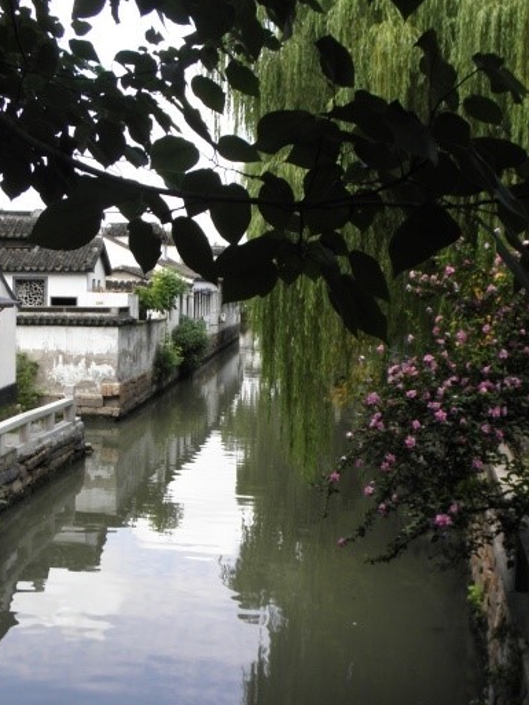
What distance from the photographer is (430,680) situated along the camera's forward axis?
6.90m

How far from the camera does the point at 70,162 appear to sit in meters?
1.35

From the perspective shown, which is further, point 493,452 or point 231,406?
point 231,406

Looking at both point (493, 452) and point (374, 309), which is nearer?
point (374, 309)

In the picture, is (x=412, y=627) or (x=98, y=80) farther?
(x=412, y=627)

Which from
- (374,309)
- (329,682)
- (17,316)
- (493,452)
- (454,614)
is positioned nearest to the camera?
(374,309)

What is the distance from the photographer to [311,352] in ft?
28.1

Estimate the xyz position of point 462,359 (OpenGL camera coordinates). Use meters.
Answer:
(1.15, -0.04, -5.80)

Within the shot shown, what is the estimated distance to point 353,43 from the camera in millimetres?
8084

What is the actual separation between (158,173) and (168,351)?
24260 millimetres

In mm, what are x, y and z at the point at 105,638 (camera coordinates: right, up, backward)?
(-1237, -2219, -7481)

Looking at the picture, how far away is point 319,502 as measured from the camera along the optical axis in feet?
41.5

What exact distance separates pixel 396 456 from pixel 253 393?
64.9 ft

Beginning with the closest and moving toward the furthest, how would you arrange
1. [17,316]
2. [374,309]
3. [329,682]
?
[374,309]
[329,682]
[17,316]

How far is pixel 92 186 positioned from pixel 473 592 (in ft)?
24.0

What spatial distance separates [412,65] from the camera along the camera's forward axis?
7.63 m

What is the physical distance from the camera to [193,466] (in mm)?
15321

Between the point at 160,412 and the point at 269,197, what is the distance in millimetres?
20378

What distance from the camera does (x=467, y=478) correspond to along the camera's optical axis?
558 cm

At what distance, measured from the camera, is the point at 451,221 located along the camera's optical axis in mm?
1153

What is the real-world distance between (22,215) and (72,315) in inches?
345

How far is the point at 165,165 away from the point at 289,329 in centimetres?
728

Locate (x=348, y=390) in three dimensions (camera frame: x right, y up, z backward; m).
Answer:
(0.76, -0.35, -9.04)
